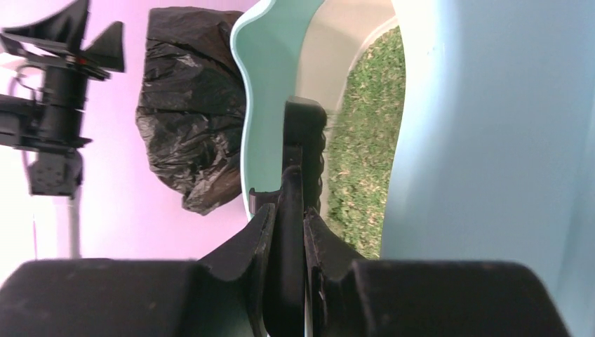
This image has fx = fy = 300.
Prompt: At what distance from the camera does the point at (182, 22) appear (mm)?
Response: 345 mm or so.

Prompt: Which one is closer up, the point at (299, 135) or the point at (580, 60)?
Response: the point at (580, 60)

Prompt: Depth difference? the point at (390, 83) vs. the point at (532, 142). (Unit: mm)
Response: Something like 232 mm.

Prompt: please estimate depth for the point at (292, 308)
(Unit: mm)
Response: Maybe 94 mm.

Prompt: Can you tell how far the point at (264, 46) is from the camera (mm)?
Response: Maybe 332 mm.

